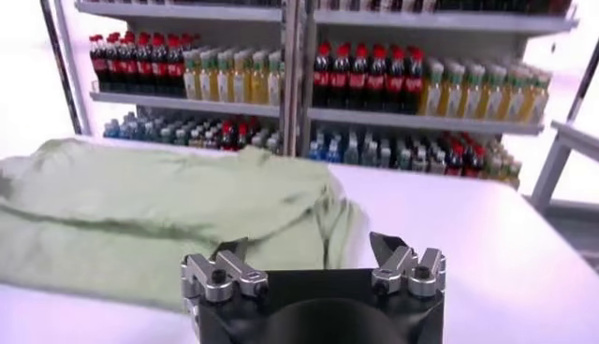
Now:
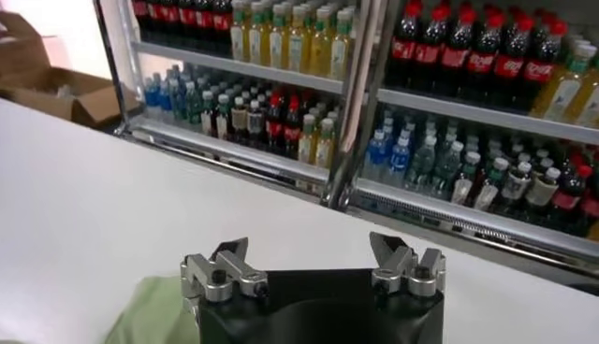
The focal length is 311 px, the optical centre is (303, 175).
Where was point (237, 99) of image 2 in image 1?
[193, 132]
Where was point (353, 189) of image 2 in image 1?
hidden
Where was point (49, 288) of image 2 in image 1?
[124, 198]
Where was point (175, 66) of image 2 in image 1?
[131, 113]
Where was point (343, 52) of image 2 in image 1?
[277, 85]
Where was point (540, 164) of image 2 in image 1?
[433, 151]
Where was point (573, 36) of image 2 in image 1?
[431, 60]
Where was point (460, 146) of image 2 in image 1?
[375, 145]
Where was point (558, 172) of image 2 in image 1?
[444, 154]
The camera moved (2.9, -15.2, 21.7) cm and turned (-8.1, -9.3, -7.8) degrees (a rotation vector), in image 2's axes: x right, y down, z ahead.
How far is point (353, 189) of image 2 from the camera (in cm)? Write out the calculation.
Same point in image 1: hidden, so can't triangulate
Depth ≈ 110.0 cm
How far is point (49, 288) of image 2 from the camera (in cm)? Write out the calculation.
Same point in image 1: (124, 198)
Lens distortion: small
Corrected for the turn = (124, 198) rotated by (8.1, 9.3, 7.8) degrees = (187, 134)
Parallax in y = 134 - 288 = -154 px
Pixels from centre = 134 - 175 = -41 px
Depth = (focal length * move down - pixels from centre * move ahead) / parallax = (311 * (-15.2) - (-41) * 21.7) / (-154) = (-4727.2 - (-889.7)) / (-154) = -3837.5 / (-154) = 24.9 cm
